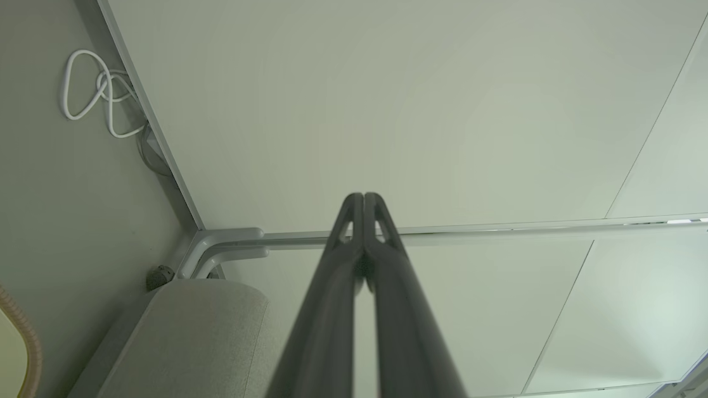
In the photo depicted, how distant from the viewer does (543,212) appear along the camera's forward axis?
853 millimetres

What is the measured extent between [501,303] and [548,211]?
16.44 inches

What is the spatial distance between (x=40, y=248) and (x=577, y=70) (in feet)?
3.513

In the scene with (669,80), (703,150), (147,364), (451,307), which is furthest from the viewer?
(451,307)

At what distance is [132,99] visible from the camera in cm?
73.5

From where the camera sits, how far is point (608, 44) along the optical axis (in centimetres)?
57.7

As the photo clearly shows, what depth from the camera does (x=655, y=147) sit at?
28.27 inches

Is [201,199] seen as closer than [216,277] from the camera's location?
Yes

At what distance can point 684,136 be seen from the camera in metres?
0.700

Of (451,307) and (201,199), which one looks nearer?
(201,199)

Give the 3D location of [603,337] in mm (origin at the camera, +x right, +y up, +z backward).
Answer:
(1015, -570, -1206)

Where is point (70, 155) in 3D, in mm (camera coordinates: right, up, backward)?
(-529, 80, -585)

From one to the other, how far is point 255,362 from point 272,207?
40.2 cm

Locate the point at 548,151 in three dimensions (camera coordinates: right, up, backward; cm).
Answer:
(48.4, 11.8, -73.3)

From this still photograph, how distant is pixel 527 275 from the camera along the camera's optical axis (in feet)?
3.286

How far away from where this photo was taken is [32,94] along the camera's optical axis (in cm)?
50.8

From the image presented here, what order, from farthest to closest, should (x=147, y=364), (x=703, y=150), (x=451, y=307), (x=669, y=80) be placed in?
(x=451, y=307)
(x=703, y=150)
(x=669, y=80)
(x=147, y=364)

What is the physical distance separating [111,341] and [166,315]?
0.318ft

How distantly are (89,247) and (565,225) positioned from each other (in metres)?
1.169

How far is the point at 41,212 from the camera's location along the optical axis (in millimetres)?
531

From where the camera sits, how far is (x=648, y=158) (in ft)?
2.423

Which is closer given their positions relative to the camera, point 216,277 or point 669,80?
point 669,80

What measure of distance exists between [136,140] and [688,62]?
1.277 m
